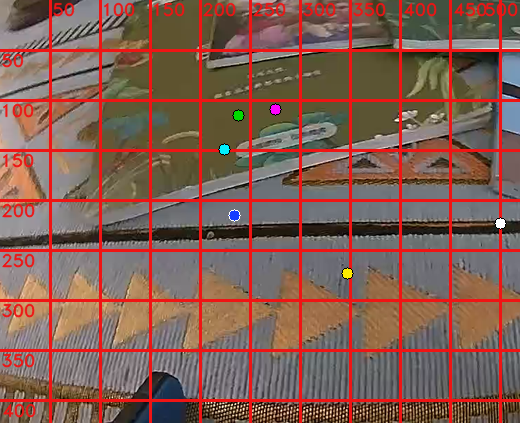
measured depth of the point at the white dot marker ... 12.6 cm
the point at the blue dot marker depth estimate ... 15.0 cm
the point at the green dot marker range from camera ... 17.7 cm
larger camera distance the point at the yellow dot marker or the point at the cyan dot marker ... The point at the cyan dot marker
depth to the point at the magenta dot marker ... 17.5 cm
